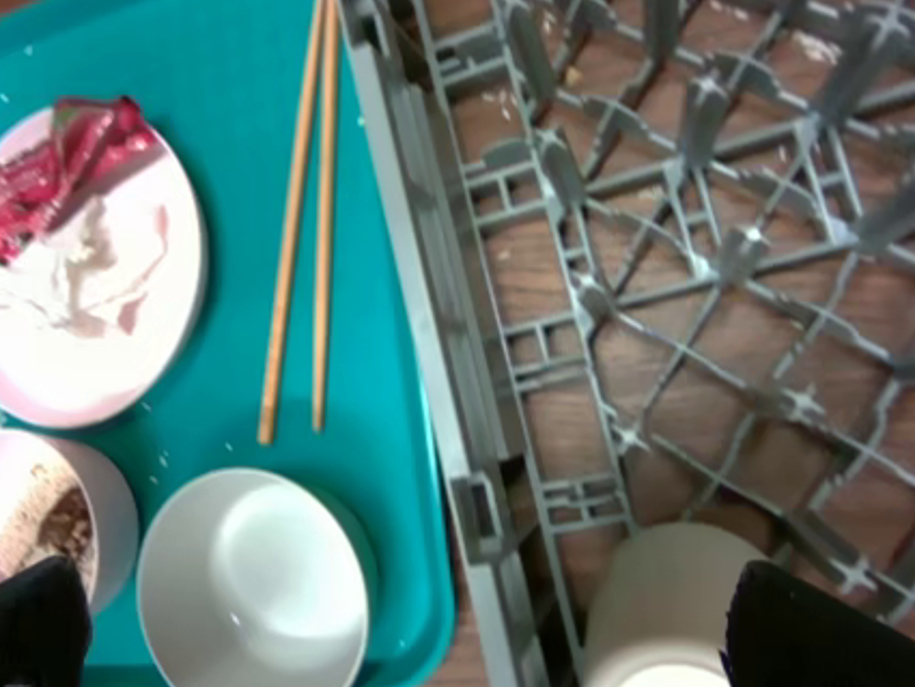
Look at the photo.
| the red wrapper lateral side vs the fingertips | Left |
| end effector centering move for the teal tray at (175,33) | Left 13.7 centimetres / up 6.7 centimetres |
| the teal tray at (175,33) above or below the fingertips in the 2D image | Above |
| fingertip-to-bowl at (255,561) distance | 28.5 centimetres |
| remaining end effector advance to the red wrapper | 31.7 centimetres |
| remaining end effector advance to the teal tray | 37.0 centimetres |
